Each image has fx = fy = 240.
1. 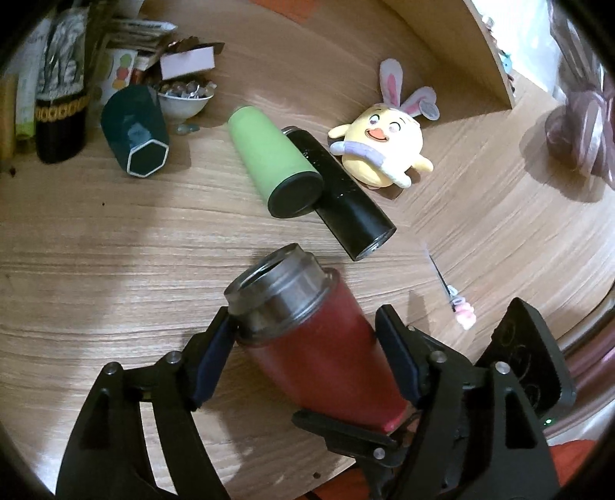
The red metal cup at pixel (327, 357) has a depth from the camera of 0.10 m.
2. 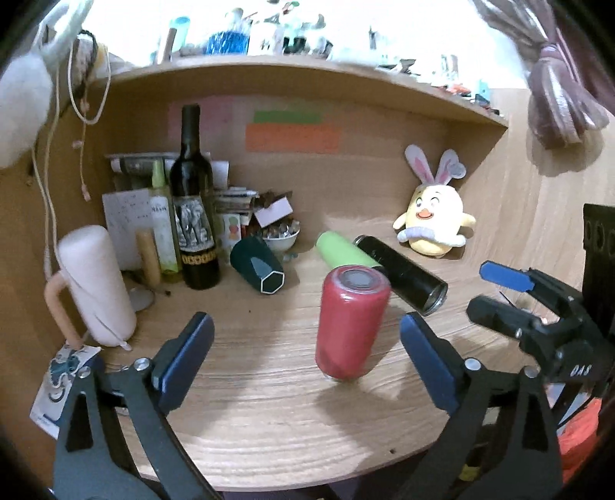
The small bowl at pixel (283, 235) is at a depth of 0.47 m.
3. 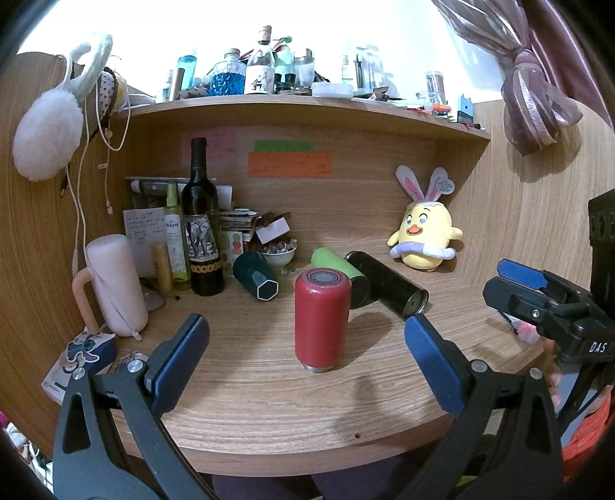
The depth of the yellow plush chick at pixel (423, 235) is 0.52 m.
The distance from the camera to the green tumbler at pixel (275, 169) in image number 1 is 0.22 m.
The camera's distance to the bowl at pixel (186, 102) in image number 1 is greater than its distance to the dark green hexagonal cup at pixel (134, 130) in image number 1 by 0.08 m.
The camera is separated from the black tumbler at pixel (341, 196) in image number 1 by 0.26 m.
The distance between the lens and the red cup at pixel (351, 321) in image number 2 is 0.18 m.
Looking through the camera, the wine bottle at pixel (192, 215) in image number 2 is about 0.31 m away.
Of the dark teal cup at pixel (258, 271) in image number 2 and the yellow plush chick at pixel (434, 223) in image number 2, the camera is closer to the dark teal cup.
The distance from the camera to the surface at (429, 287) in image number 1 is 0.35 m.
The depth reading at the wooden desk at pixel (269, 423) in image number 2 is 0.18 m.
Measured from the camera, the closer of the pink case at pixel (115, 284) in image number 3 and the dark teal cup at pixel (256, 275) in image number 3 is the pink case.
